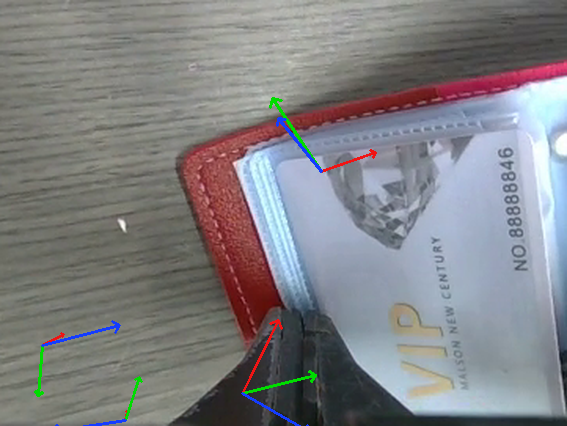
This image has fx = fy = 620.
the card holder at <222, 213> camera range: 14.0 centimetres.
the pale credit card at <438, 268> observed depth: 13.2 centimetres.
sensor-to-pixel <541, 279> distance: 12.4 centimetres.
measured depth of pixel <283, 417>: 8.2 centimetres.
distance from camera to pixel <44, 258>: 13.1 centimetres.
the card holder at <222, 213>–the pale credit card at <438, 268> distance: 4.9 centimetres.
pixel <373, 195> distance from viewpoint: 13.4 centimetres.
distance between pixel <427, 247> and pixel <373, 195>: 1.6 centimetres.
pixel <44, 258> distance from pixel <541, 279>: 10.3 centimetres.
